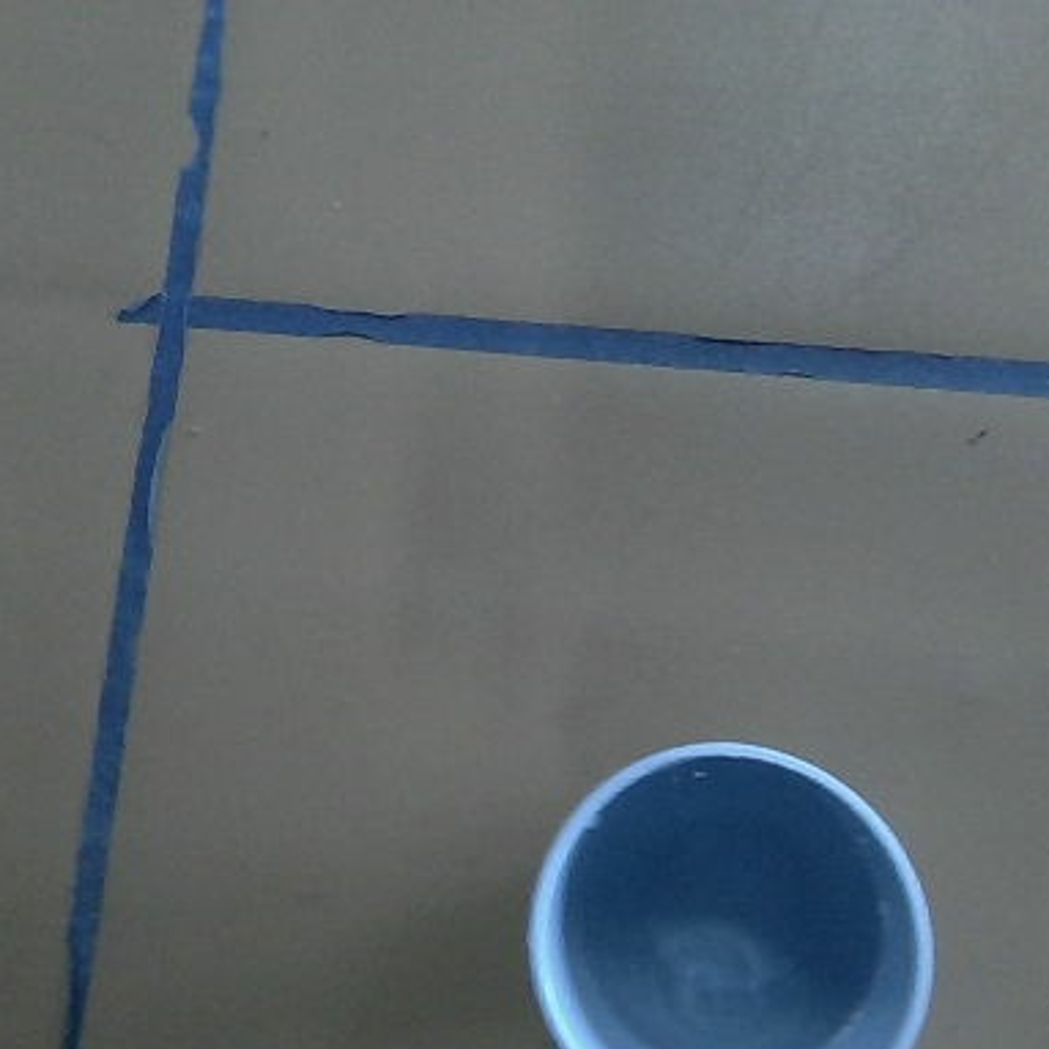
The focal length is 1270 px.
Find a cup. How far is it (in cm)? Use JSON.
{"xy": [729, 910], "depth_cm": 33.8}
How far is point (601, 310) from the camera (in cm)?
37.0
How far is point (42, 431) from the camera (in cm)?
38.9
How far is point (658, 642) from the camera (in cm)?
36.0
